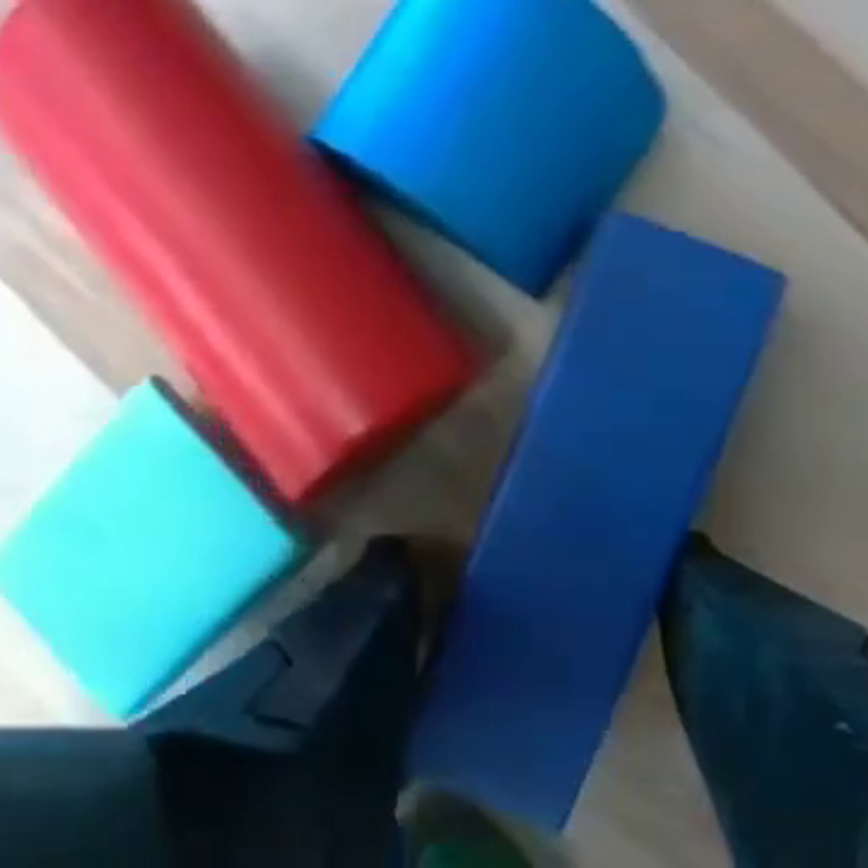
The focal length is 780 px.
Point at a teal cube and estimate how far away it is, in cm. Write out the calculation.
Position in the image: (143, 543)
Endpoints: (63, 470), (218, 634)
Span in the image = sqrt((218 - 63)**2 + (634 - 470)**2) = 226 px
Real span ~ 2.9 cm
Depth = focal length * real span / span in the image = 780 * 2.9 / 226 = 10.0 cm
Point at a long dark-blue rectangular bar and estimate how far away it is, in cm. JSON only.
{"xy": [601, 505], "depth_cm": 9.3}
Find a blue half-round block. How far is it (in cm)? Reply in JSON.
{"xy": [493, 121], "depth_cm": 8.9}
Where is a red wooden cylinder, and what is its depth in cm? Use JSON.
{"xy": [227, 242], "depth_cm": 8.6}
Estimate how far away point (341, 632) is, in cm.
7.5
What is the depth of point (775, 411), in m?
0.105
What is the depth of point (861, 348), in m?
0.104
